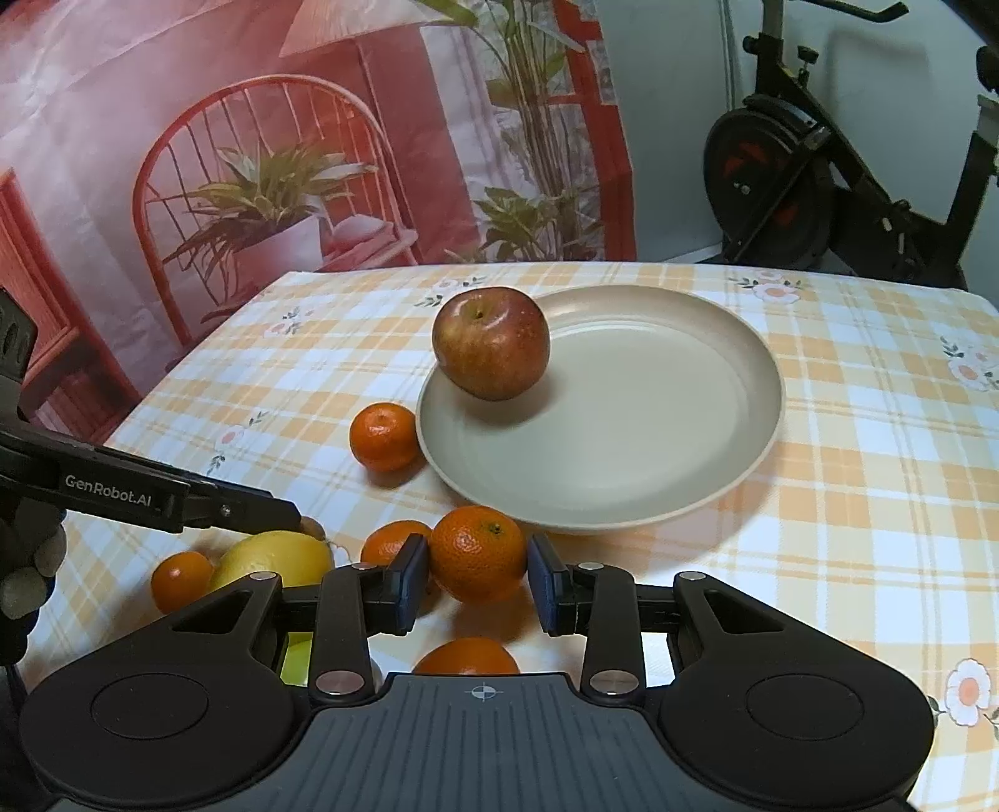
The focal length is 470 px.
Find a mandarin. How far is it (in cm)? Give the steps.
Pixel: (383, 430)
Edge pixels: (378, 403), (387, 472)
Apparent size = sqrt((387 - 378)^2 + (472 - 403)^2) = 70 px
Real size ≈ 3.8 cm
Distance from the camera = focal length * real size / apparent size = 470 * 3.8 / 70 = 25.5 cm
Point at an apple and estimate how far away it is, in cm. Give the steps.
Pixel: (491, 336)
Edge pixels: (434, 352), (549, 336)
Apparent size = sqrt((549 - 434)^2 + (352 - 336)^2) = 116 px
Real size ≈ 6.3 cm
Distance from the camera = focal length * real size / apparent size = 470 * 6.3 / 116 = 25.5 cm
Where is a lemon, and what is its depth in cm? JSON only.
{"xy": [296, 556], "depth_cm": 17.7}
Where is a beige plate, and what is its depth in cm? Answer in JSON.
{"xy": [657, 401], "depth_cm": 24.1}
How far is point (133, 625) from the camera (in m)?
0.219
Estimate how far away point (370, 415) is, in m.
0.249
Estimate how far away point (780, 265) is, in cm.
102.5
